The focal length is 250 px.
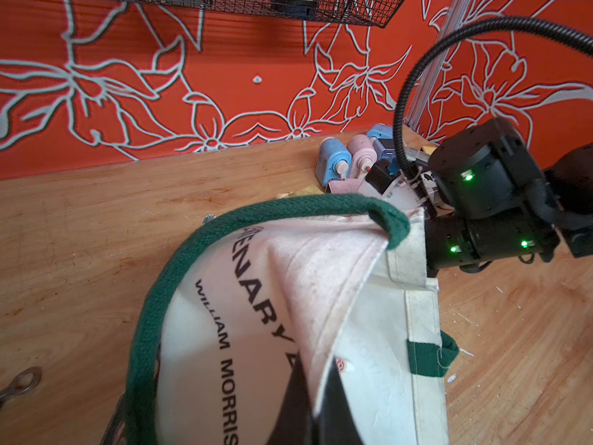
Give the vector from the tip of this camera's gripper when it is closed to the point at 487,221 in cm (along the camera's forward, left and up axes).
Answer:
(12.2, -17.0, 4.9)

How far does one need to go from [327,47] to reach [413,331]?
1.999 ft

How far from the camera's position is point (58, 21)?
37.9 cm

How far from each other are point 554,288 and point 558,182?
36.5 cm

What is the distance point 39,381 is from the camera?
10.57 inches

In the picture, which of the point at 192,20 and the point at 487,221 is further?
the point at 192,20

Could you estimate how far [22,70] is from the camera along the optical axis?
0.394 metres

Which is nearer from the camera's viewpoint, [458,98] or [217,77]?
[217,77]

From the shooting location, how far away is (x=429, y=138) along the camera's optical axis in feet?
2.778

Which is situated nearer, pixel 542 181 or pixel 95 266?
pixel 542 181

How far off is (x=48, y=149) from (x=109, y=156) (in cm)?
8.4

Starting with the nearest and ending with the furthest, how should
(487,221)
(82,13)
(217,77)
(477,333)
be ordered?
1. (487,221)
2. (477,333)
3. (82,13)
4. (217,77)

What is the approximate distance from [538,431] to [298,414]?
387mm

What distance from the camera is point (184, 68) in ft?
1.584

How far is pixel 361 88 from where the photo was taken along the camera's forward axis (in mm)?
696

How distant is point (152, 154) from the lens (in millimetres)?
549

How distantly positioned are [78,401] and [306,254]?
30.8 centimetres

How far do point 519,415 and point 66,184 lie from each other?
740 mm

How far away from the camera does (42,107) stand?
42.9 centimetres

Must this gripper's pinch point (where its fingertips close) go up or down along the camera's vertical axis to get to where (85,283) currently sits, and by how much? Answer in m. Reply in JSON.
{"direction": "down", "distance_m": 0.026}

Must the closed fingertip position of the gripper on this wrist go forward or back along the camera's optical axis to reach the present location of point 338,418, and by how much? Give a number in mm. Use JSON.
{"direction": "back", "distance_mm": 32}

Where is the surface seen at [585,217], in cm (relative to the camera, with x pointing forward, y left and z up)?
(17.2, -21.5, 0.3)

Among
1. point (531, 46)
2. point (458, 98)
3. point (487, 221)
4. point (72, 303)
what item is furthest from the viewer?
point (458, 98)

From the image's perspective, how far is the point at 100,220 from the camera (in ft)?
1.349

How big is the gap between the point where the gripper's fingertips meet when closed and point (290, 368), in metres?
0.013

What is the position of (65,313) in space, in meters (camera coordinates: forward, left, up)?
(0.313, 0.272, -0.101)

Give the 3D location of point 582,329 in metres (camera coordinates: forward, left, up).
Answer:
(0.364, -0.444, -0.155)
